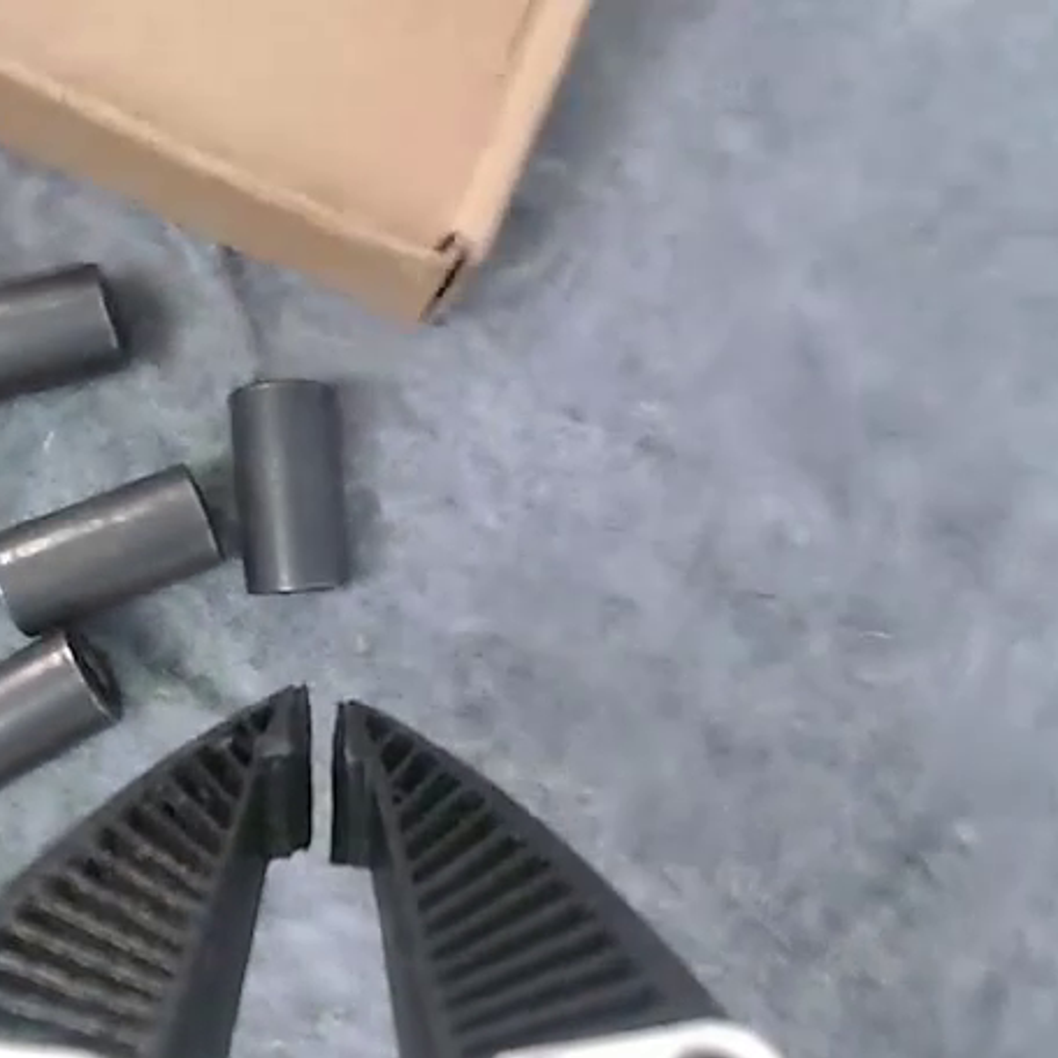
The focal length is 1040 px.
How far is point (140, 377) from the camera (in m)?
0.182
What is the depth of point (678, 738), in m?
0.186
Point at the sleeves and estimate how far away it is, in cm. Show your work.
Pixel: (105, 546)
Edges: (85, 501), (121, 599)
Span in pixels = sqrt((121 - 85)^2 + (599 - 501)^2) = 104 px
Physical span ≈ 1.7 cm
Depth = focal length * physical span / span in pixels = 1040 * 1.7 / 104 = 17.0 cm
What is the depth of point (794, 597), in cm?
19.1
